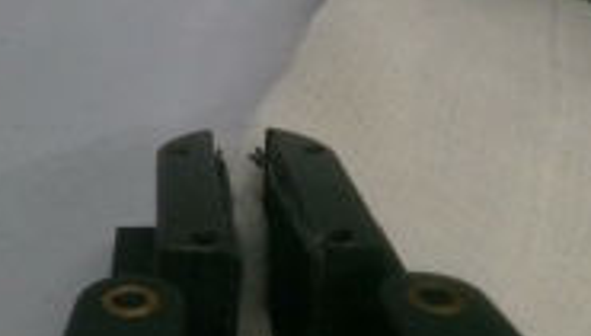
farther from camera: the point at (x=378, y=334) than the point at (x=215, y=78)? No.
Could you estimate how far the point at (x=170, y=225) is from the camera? Approximately 3 in.
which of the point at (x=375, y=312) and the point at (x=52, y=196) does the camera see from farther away The point at (x=52, y=196).
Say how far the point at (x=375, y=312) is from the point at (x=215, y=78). Approximately 3 in.
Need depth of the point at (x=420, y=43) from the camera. Approximately 5 in.
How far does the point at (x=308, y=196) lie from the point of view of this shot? Approximately 3 in.
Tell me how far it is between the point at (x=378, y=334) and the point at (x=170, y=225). Approximately 1 in.
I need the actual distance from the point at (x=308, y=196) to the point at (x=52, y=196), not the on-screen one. Approximately 2 in.
